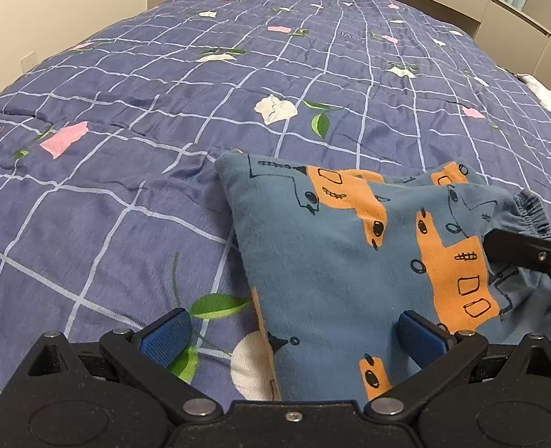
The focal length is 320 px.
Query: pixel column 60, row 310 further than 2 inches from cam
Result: yep
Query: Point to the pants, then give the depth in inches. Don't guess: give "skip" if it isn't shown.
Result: column 333, row 267, 6 inches
